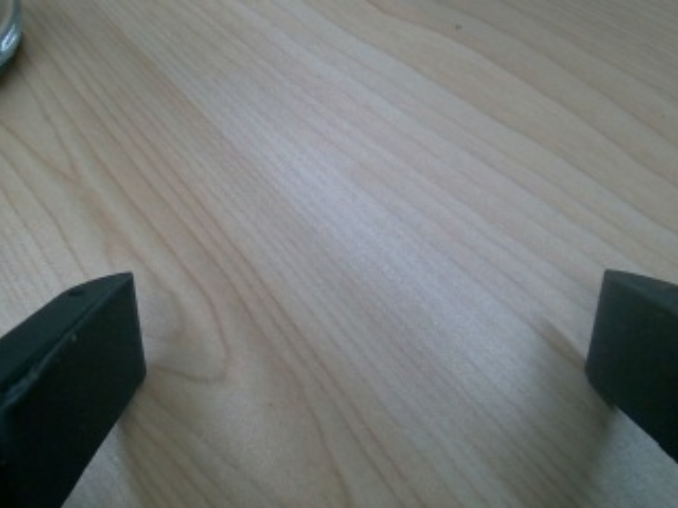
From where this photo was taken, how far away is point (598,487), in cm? Roughly 11.5 cm.
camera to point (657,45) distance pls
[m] Roughly 0.192 m.
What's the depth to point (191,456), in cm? Roughly 11.3 cm.
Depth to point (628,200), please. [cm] Roughly 15.6 cm.
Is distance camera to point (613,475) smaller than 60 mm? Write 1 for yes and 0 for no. 0
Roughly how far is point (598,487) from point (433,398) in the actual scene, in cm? Roughly 4.4 cm.
